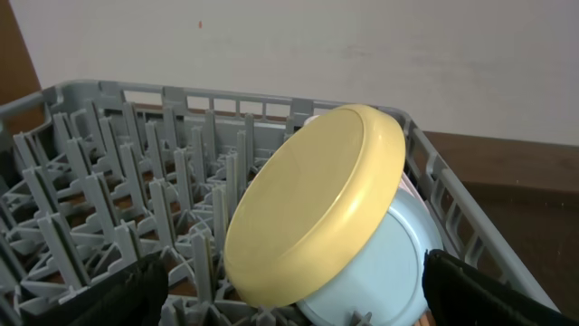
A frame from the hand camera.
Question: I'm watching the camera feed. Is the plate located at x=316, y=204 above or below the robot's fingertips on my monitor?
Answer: above

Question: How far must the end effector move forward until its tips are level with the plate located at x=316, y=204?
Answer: around 3.2 inches

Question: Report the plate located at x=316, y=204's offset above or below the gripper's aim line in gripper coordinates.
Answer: 1.2 inches down

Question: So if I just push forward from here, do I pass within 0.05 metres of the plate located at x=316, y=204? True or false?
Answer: true

